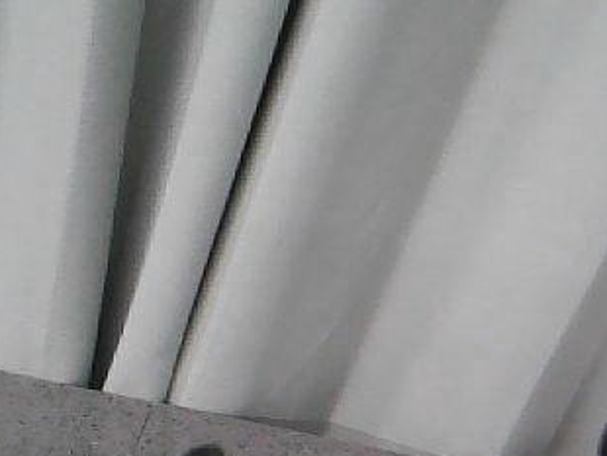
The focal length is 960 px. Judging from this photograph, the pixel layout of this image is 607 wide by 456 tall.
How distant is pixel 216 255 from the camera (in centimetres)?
62.0

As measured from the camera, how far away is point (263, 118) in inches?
22.80

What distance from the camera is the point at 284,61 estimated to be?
561 mm

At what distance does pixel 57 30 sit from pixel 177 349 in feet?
0.731

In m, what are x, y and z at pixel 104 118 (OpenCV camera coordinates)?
(-0.112, -0.062, 0.569)

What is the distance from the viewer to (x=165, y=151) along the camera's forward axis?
0.590 m

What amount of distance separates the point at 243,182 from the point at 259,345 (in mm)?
118

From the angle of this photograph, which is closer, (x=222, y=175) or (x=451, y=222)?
(x=222, y=175)

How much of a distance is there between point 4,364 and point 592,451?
0.422 metres

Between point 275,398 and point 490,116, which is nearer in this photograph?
point 490,116

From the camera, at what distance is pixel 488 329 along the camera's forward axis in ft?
2.087

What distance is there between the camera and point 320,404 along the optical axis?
707 millimetres

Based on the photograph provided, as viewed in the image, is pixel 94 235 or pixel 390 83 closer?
pixel 390 83

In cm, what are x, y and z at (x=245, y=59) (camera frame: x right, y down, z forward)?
(-3.2, -9.4, 54.6)

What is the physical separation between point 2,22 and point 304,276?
0.755 ft

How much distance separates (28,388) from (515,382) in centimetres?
32.1

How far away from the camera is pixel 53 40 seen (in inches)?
21.49

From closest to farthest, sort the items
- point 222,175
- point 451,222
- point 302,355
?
1. point 222,175
2. point 451,222
3. point 302,355

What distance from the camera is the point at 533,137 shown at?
0.577m

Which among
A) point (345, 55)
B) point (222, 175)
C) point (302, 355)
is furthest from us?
point (302, 355)

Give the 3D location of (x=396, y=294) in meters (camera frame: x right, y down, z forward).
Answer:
(0.064, 0.046, 0.662)

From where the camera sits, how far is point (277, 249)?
60.4 centimetres

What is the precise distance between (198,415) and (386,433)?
0.466 ft
